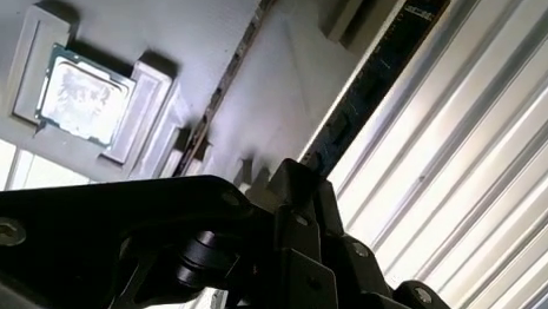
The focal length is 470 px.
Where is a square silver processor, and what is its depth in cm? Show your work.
Location: (85, 97)
Opposite edges: (45, 81), (124, 113)
Apparent span = √((124 − 45)² + (113 − 81)²) = 85 px
Real span ≈ 3.7 cm
Distance = focal length × real span / apparent span = 470 × 3.7 / 85 = 20.5 cm
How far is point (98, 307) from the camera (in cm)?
7.1
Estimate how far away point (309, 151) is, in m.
0.16
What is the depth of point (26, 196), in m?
0.08
